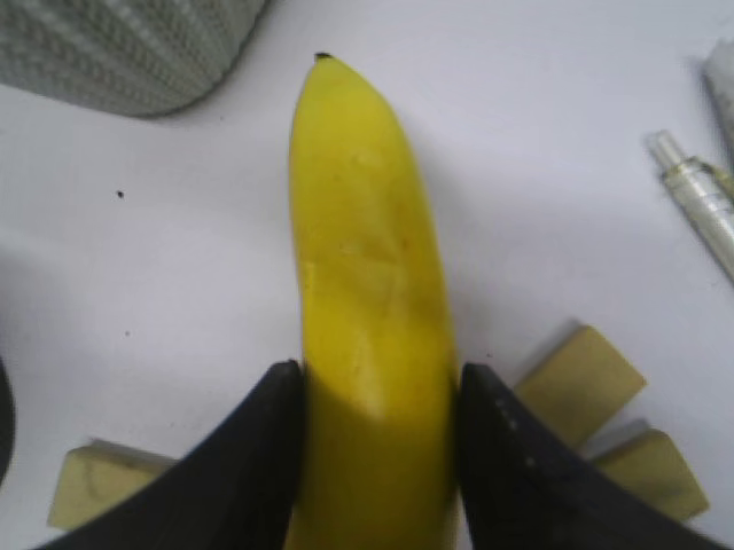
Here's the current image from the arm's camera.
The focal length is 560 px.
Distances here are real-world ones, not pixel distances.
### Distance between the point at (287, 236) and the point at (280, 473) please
3.5 inches

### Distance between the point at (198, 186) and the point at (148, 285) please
1.4 inches

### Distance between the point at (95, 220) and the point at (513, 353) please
5.3 inches

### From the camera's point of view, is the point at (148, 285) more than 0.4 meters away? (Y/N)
N

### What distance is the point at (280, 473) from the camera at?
3.8 inches

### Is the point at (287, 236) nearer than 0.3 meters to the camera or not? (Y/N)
Y

